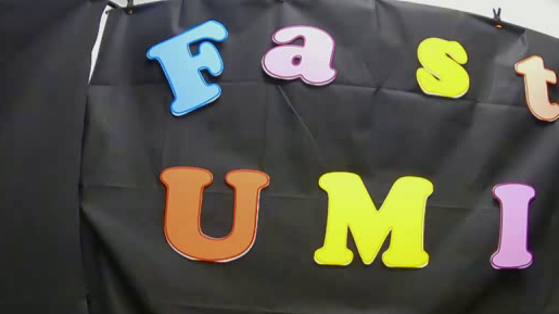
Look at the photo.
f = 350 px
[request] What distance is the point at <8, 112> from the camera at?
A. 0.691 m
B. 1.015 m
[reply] A. 0.691 m
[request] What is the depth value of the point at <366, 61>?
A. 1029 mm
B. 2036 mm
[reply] A. 1029 mm
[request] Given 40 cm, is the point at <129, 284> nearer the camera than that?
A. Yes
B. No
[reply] B. No
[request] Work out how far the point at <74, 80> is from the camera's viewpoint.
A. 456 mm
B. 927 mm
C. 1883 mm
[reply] B. 927 mm
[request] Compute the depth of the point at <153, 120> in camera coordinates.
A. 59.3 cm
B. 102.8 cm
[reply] B. 102.8 cm
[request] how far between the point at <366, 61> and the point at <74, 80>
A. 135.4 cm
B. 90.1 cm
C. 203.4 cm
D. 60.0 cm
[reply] B. 90.1 cm
